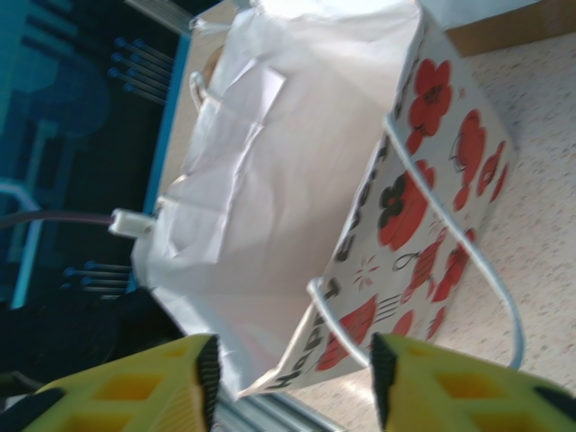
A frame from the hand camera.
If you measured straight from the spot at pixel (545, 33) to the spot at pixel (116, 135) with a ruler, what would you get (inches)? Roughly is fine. 32
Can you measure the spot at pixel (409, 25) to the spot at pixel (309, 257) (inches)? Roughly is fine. 9
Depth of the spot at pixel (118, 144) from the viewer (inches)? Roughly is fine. 33
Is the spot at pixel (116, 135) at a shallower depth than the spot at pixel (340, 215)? no
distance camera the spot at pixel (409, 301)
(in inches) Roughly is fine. 10
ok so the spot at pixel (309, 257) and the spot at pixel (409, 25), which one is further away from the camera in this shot spot at pixel (309, 257)
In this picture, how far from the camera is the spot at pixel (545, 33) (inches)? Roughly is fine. 13
